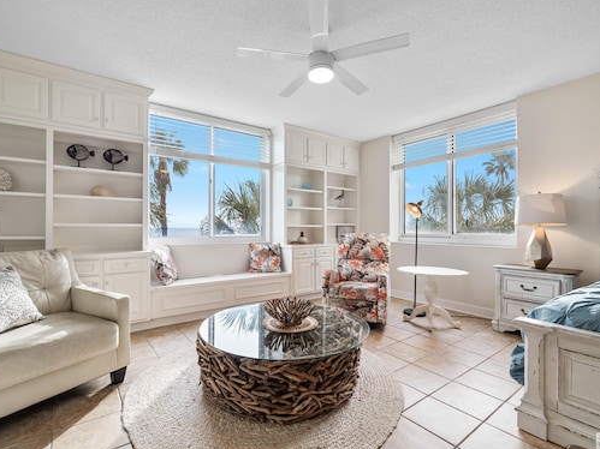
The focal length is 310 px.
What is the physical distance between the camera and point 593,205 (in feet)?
9.93

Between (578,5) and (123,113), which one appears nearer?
(578,5)

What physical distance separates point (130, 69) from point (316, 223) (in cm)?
319

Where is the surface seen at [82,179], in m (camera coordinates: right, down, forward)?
(-2.28, -0.47, 3.19)

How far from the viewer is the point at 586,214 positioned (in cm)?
307

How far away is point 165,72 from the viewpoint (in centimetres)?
290

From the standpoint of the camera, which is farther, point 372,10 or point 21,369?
point 372,10

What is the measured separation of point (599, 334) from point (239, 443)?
181 centimetres

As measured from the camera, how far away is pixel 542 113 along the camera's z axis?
335 centimetres

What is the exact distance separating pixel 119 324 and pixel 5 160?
1806mm

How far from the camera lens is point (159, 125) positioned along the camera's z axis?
12.3 ft

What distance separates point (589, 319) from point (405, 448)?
1104mm

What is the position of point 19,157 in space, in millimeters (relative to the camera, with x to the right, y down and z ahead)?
(-2557, -605, 2763)

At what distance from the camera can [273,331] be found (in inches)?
77.9

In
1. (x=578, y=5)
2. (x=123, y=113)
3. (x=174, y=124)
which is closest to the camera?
(x=578, y=5)

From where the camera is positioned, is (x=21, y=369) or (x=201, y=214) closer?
(x=21, y=369)

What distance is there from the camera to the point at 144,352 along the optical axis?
267 cm

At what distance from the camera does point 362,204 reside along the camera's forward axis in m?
5.33

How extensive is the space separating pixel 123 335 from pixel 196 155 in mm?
2510

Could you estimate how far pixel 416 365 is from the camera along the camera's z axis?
2.45 m

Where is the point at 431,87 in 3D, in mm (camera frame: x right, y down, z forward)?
(1340, -1413, 3264)

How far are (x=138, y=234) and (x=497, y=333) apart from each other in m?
3.94

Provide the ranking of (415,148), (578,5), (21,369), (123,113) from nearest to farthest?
(21,369) < (578,5) < (123,113) < (415,148)
